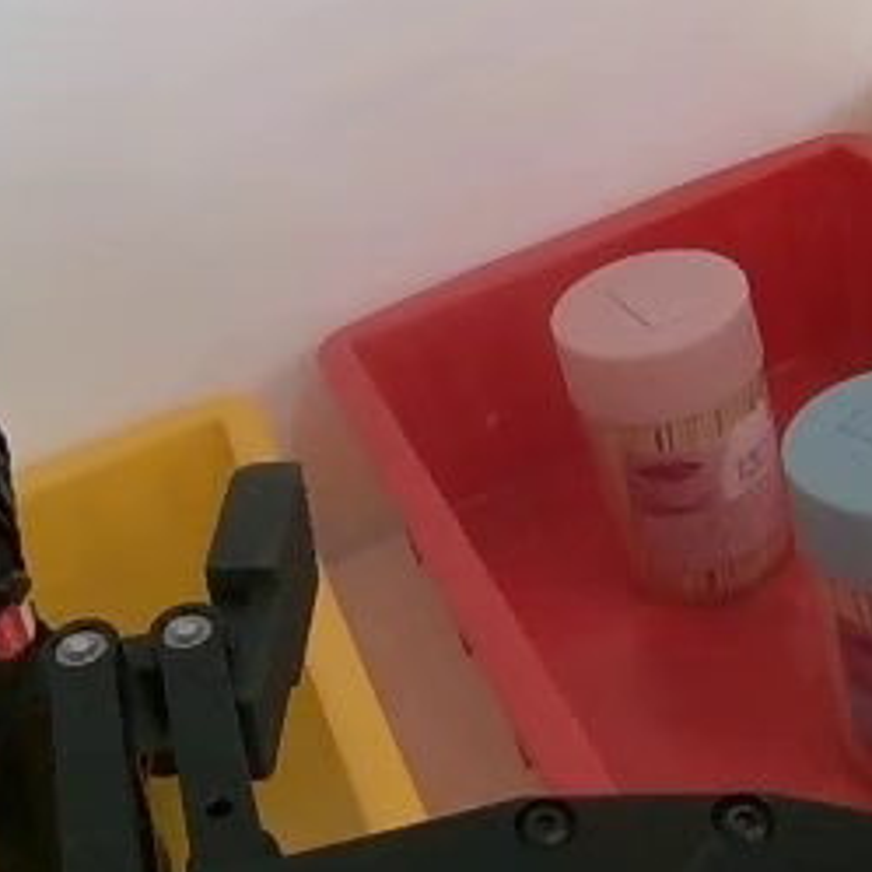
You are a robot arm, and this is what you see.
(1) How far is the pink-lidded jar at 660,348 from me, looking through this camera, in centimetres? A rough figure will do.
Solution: I'd estimate 33 cm.
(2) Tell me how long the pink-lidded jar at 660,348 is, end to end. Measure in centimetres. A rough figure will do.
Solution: 9 cm.
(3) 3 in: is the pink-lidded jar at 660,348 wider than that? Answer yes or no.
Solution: No.
